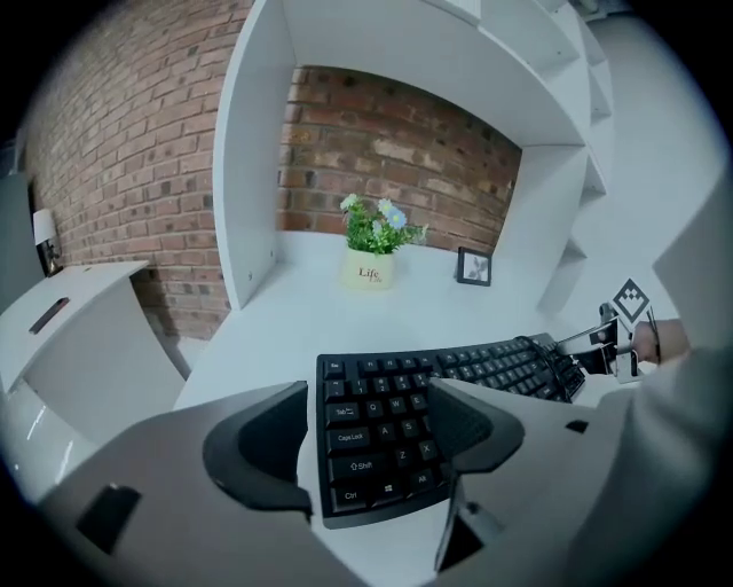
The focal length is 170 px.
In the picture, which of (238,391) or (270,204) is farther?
(270,204)

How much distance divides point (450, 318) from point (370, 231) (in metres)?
0.228

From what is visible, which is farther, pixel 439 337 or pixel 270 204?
pixel 270 204

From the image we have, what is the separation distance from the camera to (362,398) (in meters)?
0.122

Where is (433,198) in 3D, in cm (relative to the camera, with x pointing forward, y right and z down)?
(48.4, 21.1, -29.9)

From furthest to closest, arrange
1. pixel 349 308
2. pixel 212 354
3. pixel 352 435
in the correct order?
1. pixel 349 308
2. pixel 212 354
3. pixel 352 435

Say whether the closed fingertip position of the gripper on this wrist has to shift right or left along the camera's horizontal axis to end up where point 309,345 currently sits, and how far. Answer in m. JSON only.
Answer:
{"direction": "left", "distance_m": 0.081}

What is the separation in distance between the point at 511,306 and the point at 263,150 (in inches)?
27.83

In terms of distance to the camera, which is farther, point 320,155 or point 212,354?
point 320,155

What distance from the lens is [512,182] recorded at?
0.480 m

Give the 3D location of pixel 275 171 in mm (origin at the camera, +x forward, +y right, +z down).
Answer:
(303, -198, -266)

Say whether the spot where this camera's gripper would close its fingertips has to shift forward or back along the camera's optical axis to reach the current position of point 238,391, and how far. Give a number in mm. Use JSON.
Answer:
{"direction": "forward", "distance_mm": 27}

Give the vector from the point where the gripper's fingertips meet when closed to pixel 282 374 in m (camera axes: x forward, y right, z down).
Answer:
(0.057, -0.100, 0.034)

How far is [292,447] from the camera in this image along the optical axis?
65mm

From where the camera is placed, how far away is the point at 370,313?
29.3 cm

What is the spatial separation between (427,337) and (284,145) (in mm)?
559

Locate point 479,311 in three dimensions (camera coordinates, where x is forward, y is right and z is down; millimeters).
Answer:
(367, 268, 42)

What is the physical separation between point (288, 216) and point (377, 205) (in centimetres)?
25.8

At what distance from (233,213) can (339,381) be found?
241mm

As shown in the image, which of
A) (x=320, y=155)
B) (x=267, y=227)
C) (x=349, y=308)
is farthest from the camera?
(x=320, y=155)

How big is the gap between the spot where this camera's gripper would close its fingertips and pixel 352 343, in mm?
121

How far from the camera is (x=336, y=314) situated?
10.85 inches

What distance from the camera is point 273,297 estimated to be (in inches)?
11.15

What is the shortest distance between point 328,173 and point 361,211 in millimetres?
219

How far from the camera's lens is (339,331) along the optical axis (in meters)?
0.242

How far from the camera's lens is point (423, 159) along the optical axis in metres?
0.418

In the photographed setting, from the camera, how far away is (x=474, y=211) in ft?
1.719
